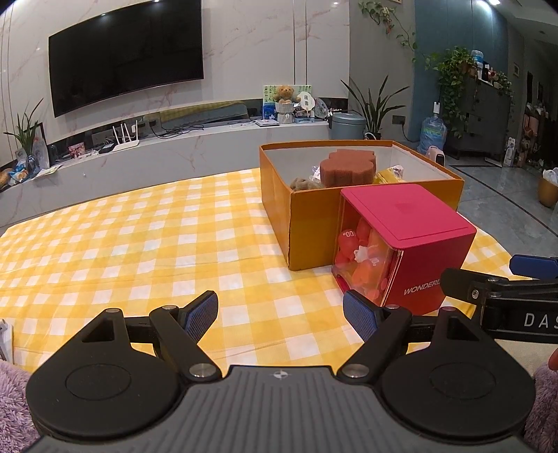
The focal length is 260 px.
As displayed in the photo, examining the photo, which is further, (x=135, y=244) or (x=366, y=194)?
(x=135, y=244)

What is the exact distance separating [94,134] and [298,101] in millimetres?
1561

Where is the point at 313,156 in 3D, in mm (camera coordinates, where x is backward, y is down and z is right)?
(-470, -139, 60)

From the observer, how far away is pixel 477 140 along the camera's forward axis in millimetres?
2125

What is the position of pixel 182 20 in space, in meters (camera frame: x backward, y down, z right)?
(-1.201, -1.389, -0.646)

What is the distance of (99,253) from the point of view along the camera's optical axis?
37.3cm

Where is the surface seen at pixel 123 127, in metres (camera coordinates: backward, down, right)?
(-1.522, -0.751, -1.132)

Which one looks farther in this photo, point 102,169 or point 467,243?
point 102,169

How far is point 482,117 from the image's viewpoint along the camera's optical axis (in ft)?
6.472

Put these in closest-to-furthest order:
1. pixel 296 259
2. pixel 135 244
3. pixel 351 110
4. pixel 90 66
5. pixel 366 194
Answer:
pixel 366 194 → pixel 296 259 → pixel 135 244 → pixel 90 66 → pixel 351 110

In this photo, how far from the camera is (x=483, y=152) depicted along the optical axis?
7.527ft

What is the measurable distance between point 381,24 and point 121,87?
2111 mm

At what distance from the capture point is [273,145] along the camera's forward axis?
17.57 inches

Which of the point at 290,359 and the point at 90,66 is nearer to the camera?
the point at 290,359

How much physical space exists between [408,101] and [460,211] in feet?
4.446

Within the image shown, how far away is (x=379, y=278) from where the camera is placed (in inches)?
8.77

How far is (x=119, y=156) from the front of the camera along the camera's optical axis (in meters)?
1.447

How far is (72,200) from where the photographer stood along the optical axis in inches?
57.47

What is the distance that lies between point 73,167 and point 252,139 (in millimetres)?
1309

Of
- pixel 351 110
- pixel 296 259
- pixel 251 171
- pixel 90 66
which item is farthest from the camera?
pixel 351 110

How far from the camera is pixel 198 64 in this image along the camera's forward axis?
141.8cm

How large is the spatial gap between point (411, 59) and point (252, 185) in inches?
91.36

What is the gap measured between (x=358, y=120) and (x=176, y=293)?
5.322ft
